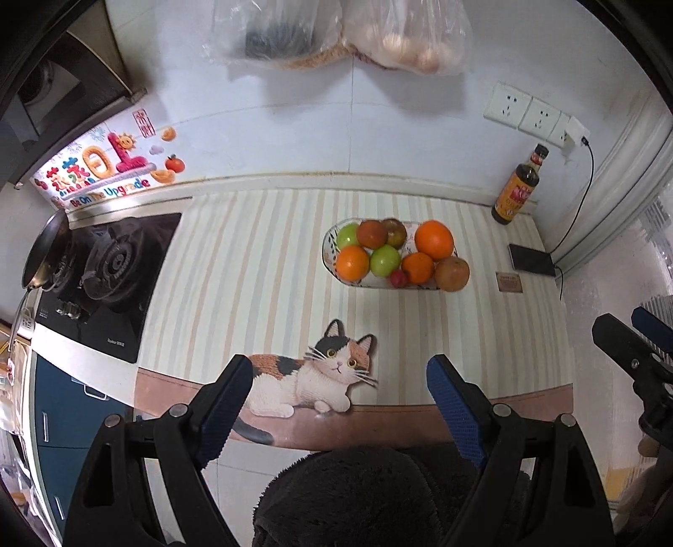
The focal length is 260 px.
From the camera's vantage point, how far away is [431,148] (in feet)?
1.577

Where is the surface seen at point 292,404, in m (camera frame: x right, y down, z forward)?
(-0.077, 0.202, 0.402)

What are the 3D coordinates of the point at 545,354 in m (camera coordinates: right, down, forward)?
(0.466, 0.155, 0.428)

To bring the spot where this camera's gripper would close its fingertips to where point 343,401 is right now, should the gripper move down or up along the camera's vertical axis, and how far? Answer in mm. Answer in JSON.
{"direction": "down", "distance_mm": 159}

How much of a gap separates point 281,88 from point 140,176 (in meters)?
0.489

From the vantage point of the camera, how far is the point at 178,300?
479 millimetres

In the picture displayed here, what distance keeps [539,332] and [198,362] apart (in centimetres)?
72.4

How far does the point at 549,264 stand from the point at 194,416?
764mm

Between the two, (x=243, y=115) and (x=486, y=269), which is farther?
(x=486, y=269)

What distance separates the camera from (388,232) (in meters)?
0.474

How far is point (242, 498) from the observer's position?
0.881 meters

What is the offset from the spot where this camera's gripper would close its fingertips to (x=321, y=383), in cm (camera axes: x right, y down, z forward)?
(-2.8, 13.1, 28.9)

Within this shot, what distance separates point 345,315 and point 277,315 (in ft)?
0.413

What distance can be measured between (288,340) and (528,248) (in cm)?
62.4

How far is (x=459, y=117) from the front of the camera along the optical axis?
15.52 inches

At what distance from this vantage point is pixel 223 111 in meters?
0.399

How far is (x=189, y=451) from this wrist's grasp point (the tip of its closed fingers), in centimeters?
8.7

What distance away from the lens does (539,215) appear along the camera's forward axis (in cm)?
58.1

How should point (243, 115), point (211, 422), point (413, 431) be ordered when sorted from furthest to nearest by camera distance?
point (243, 115) > point (413, 431) > point (211, 422)

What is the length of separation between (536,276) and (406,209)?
37.8 cm

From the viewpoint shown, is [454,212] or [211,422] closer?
[211,422]

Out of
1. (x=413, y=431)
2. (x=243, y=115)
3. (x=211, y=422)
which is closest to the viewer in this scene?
(x=211, y=422)

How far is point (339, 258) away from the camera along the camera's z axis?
45.2 centimetres

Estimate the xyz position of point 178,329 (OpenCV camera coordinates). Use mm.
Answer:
(-328, 89, 452)

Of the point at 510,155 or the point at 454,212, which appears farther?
the point at 454,212

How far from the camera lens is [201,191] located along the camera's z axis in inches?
23.52

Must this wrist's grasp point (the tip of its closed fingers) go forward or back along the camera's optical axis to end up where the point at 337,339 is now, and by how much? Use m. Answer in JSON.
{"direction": "forward", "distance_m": 0.321}
